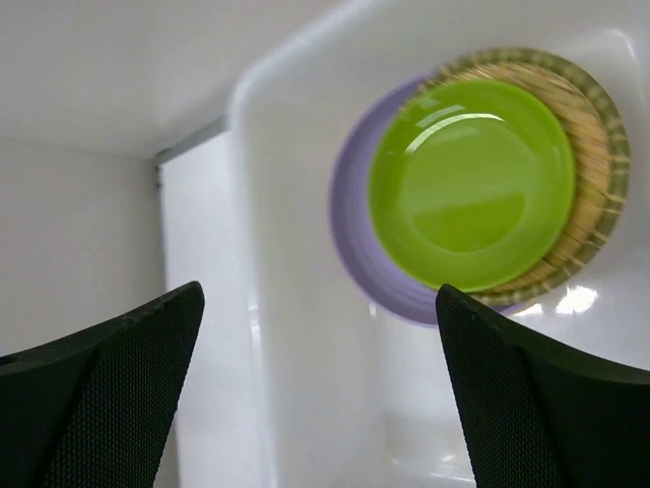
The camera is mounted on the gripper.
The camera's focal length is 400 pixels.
After a 10 cm push forward along its pointing axis, is the end effector still shy of the tan woven plate at pixel (585, 111)?
yes
Teleop check — nudging the hand 7 cm forward, would it still be short of the round lime green plate at pixel (472, 183)?
yes
How far laterally do the gripper fingers have to travel to be aligned with the tan woven plate at pixel (585, 111)?
15.6 cm right
Checking alignment with the round lime green plate at pixel (472, 183): does the arm go left or right?
right
